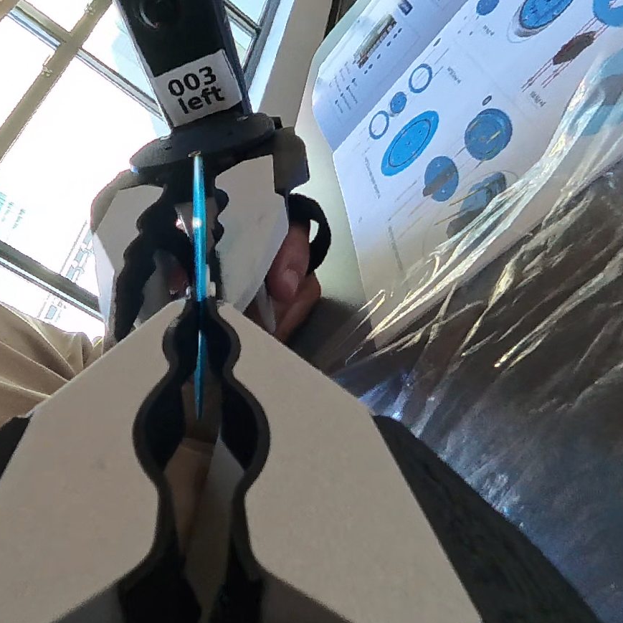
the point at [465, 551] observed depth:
2.9 inches
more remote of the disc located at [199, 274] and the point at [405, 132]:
the point at [405, 132]
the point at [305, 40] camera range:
143.0 inches
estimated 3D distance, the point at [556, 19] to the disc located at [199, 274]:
9.1 inches
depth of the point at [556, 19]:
11.6 inches
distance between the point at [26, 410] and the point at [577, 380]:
11.8 inches
